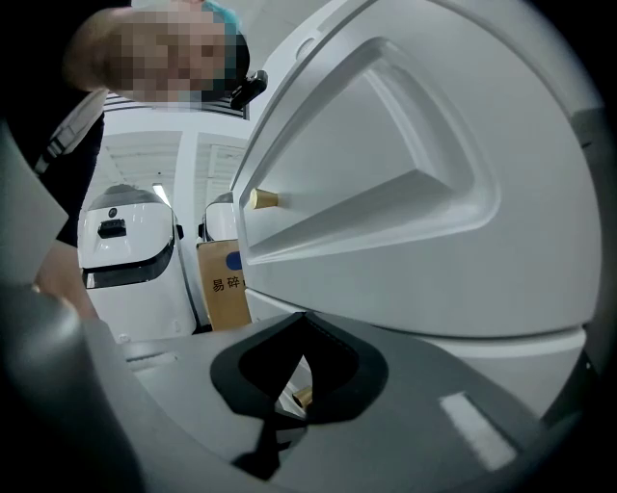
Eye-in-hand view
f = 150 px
* **more distant: pixel (375, 198) or pixel (183, 221):** pixel (183, 221)
* **pixel (395, 128) z distance from camera:** 5.0 cm
* **farther target (pixel (311, 280), pixel (384, 203)):** pixel (311, 280)
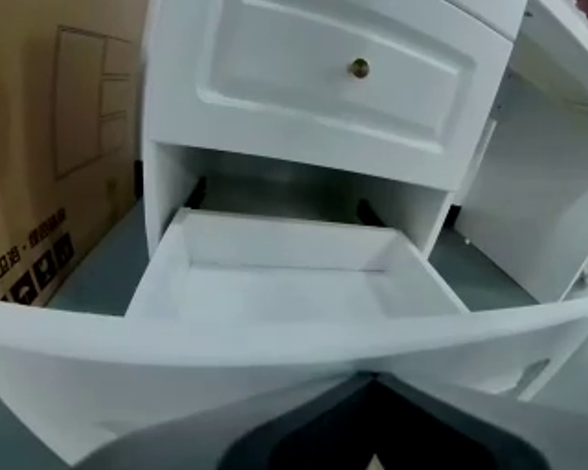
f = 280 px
* **pixel (215, 248) z distance from camera:** 36.8 cm
* **farther target (pixel (322, 120), pixel (570, 290)):** pixel (570, 290)
